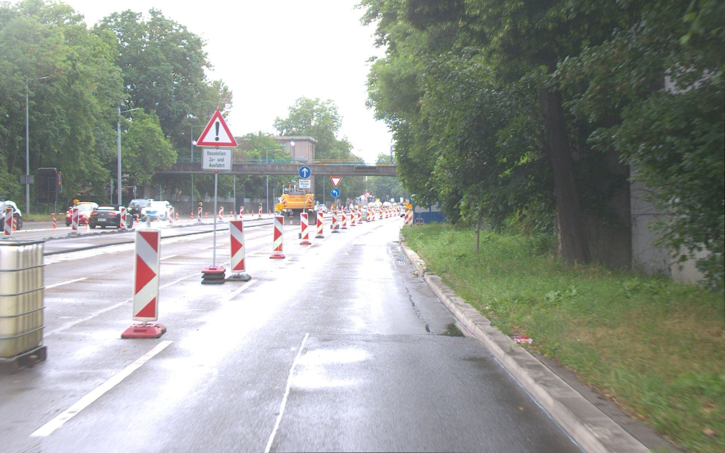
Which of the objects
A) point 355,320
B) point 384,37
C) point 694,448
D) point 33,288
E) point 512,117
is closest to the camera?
point 694,448

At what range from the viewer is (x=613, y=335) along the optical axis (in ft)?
42.3

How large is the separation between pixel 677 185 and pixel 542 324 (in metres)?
2.73

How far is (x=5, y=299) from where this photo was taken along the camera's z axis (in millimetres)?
11638

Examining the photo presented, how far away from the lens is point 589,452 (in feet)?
26.4

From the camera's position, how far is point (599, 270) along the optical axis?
22350 millimetres

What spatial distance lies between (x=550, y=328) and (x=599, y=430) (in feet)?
17.6

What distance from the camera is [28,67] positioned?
75.5 metres

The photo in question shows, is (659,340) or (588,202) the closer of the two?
(659,340)

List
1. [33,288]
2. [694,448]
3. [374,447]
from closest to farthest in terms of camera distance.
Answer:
[694,448]
[374,447]
[33,288]

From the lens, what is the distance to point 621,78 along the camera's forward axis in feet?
41.1

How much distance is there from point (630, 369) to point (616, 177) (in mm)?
14792

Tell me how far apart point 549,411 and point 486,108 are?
13.4 metres

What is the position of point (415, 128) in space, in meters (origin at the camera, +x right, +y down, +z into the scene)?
(2.39, -3.94, 55.20)

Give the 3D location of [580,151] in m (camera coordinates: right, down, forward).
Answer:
(4.09, -1.30, 24.03)

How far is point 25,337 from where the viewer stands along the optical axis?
1175 centimetres

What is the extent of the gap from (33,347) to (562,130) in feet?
46.0

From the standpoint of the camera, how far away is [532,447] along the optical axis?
27.4 ft

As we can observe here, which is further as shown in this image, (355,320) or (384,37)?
(384,37)

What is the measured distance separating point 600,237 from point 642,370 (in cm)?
1544

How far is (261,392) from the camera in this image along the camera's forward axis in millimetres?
10929

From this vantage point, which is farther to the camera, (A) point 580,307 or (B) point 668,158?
(A) point 580,307

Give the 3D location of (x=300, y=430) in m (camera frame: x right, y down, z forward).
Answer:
(-0.41, 1.43, 8.96)
